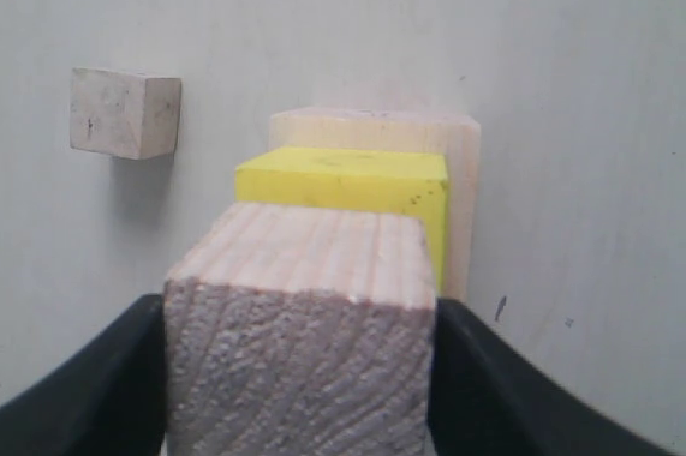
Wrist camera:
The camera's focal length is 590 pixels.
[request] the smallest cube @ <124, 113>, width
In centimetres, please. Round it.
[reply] 5 cm
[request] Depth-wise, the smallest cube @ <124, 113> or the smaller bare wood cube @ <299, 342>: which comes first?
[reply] the smaller bare wood cube
